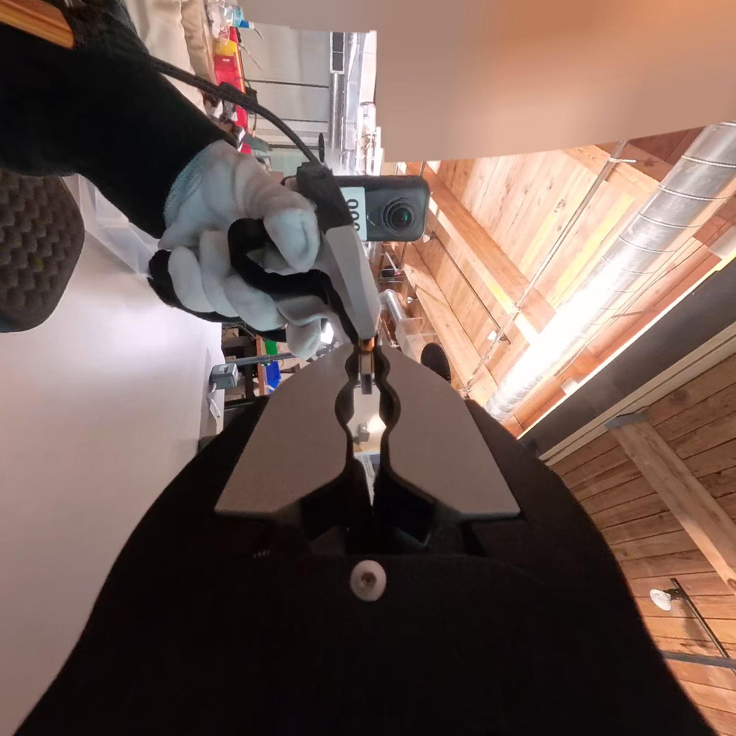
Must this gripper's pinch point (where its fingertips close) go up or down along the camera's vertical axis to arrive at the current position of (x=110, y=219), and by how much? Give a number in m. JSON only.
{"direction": "up", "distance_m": 0.161}

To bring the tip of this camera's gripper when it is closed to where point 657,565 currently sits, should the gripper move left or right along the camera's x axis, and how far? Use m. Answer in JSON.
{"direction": "right", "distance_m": 2.239}

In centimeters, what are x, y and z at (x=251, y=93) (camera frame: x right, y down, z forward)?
(-158.8, -374.9, 421.5)

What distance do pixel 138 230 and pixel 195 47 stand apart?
50.53 inches

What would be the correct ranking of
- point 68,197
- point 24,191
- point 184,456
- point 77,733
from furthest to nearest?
point 184,456 → point 68,197 → point 24,191 → point 77,733

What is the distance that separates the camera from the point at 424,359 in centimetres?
222.8

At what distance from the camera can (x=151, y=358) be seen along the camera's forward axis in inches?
19.59

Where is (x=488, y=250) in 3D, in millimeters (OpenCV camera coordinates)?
(1380, -1340, 3523)

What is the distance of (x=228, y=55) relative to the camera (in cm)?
161.7

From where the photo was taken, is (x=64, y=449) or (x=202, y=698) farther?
(x=64, y=449)

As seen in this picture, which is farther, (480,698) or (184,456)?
(184,456)

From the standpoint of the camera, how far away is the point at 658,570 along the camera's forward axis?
238.6 cm

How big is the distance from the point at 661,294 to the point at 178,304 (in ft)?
9.598

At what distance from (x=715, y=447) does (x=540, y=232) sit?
216.7cm

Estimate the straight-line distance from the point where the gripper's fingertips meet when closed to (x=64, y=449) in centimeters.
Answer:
33.1

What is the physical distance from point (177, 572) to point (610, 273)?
7.090ft

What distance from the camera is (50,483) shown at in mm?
270

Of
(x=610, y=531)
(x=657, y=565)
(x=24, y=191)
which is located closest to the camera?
(x=24, y=191)

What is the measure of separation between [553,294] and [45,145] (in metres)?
3.453

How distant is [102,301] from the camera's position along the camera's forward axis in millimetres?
384

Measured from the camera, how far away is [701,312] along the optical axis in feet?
4.146

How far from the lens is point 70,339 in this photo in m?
0.318

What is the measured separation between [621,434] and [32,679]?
2923 mm

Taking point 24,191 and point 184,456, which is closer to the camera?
point 24,191

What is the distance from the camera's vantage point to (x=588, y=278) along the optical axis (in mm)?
1785

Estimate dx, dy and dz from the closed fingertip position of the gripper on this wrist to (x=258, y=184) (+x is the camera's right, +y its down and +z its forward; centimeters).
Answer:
(-5.8, -9.0, 2.1)

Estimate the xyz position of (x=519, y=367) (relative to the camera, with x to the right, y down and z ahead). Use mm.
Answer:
(1176, -1, 2395)
